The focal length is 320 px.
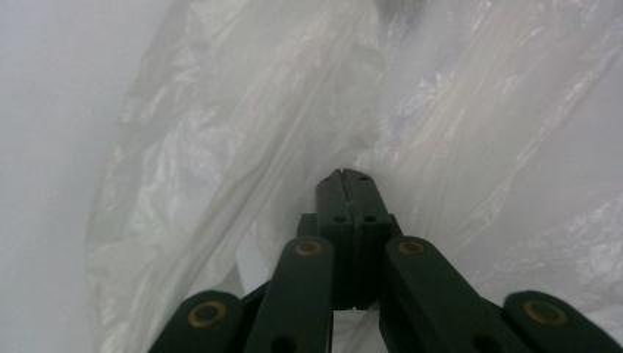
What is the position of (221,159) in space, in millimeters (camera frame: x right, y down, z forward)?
(-29, -6, 103)

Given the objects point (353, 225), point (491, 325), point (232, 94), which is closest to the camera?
point (491, 325)

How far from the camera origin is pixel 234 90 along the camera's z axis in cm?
10.1

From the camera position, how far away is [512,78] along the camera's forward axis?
10.6 cm

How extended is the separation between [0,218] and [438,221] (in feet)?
0.502

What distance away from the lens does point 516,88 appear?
107 mm

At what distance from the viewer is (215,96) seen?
101mm

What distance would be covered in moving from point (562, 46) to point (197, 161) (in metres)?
0.133

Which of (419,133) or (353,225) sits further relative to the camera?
(419,133)

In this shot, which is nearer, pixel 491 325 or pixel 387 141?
pixel 491 325

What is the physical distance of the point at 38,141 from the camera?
0.114 m

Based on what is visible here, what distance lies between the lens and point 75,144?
0.380 ft

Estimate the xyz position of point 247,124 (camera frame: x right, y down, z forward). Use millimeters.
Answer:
(-21, -17, 103)

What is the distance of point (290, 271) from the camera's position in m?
0.065

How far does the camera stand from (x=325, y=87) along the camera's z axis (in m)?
0.107

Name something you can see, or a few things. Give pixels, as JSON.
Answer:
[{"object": "film", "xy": [243, 147]}]

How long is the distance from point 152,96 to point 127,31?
1.51 inches

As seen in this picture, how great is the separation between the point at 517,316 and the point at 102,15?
0.152 m
